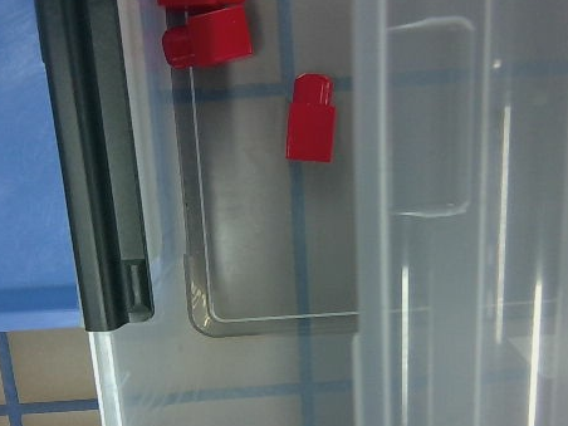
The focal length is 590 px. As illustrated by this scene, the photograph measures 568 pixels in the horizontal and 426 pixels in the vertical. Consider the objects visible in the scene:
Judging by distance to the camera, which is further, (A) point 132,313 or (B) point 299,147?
(B) point 299,147

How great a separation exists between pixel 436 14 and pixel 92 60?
0.270 metres

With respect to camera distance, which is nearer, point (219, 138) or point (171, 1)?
point (171, 1)

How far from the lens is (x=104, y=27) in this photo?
0.254 meters

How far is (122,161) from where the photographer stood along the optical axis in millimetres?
264

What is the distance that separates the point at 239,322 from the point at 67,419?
0.169 metres

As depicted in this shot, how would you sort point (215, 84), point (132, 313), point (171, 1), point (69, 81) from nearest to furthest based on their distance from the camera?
point (69, 81) < point (132, 313) < point (171, 1) < point (215, 84)

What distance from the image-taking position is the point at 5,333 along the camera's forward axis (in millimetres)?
458

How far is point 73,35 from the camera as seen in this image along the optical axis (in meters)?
0.248

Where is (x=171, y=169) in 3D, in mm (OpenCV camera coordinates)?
(-83, -32, 432)

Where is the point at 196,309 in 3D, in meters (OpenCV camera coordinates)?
(-0.069, 0.077, 0.462)

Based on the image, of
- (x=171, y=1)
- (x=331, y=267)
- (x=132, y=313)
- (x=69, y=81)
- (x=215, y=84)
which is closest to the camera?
(x=69, y=81)

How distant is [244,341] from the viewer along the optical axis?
18.51 inches

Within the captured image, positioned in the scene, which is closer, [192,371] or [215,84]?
[215,84]

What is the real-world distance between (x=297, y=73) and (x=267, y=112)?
0.115 ft

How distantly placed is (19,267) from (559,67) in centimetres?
43.4

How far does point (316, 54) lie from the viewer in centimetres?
43.0

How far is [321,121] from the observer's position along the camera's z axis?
406 mm

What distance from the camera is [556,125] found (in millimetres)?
450

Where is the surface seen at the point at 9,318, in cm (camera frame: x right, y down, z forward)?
(-20.7, 8.0, 43.0)

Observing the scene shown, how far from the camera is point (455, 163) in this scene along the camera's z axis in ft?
1.485

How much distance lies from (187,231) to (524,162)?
26.1 centimetres

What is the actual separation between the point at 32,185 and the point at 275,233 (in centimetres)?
18.9
